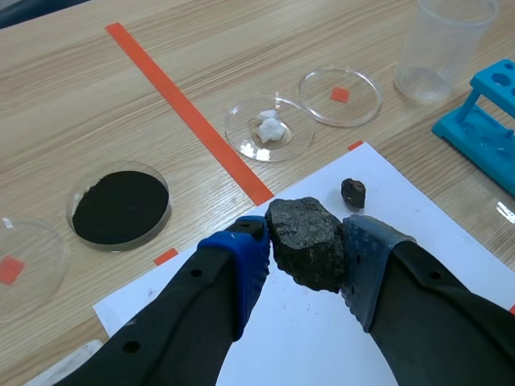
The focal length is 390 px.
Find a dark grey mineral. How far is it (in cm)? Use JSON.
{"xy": [305, 233], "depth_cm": 12.6}
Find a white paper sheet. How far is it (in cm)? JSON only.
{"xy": [296, 359], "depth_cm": 27.7}
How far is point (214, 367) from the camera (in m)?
0.103
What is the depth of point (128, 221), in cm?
32.2
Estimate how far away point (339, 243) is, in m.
0.124
